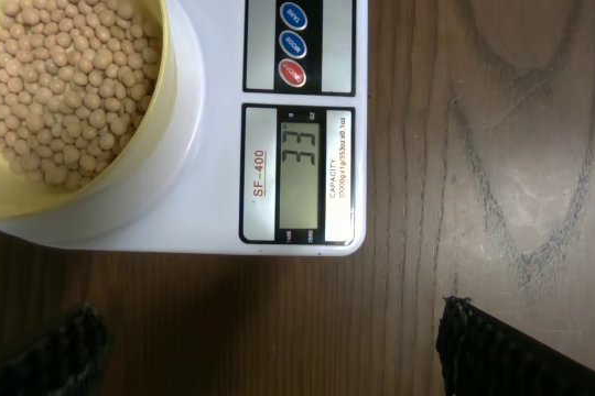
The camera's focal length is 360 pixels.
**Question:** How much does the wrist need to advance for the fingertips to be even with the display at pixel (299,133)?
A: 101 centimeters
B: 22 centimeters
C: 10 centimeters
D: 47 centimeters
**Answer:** C

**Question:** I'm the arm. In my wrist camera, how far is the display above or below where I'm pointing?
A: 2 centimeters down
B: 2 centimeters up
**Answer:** B

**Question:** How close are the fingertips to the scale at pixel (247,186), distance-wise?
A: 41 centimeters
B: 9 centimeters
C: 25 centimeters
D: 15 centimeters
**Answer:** B

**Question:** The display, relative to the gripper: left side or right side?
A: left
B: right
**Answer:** B

